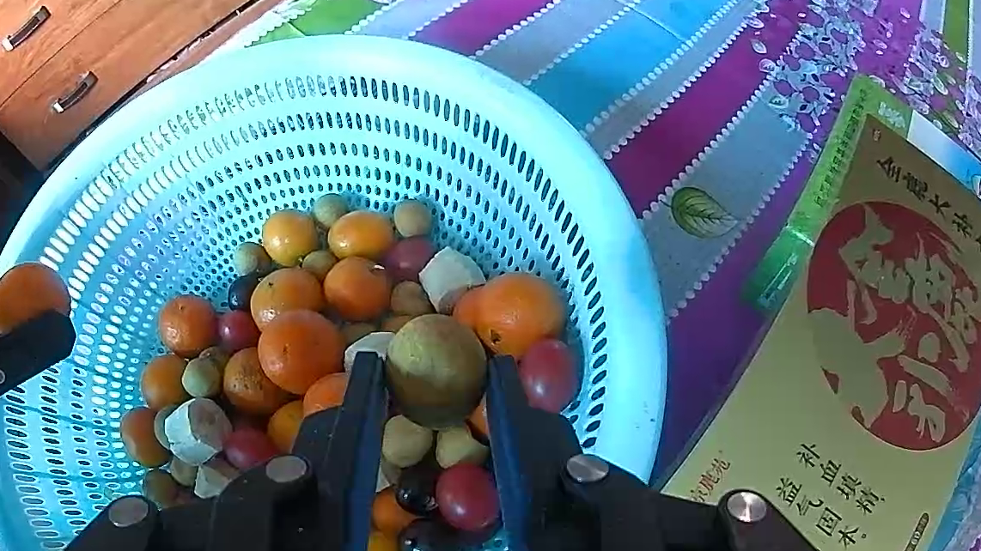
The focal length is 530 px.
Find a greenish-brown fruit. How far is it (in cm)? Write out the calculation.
Pixel: (437, 371)
Endpoints: (427, 314), (448, 430)
Size in the image = √((448 − 427)² + (430 − 314)²) = 118 px
Physical size ≈ 2.7 cm
Depth = focal length × physical size ÷ size in the image = 530 × 2.7 ÷ 118 = 12.1 cm
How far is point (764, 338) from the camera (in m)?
0.162
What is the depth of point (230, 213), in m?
0.330
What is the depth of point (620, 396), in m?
0.169
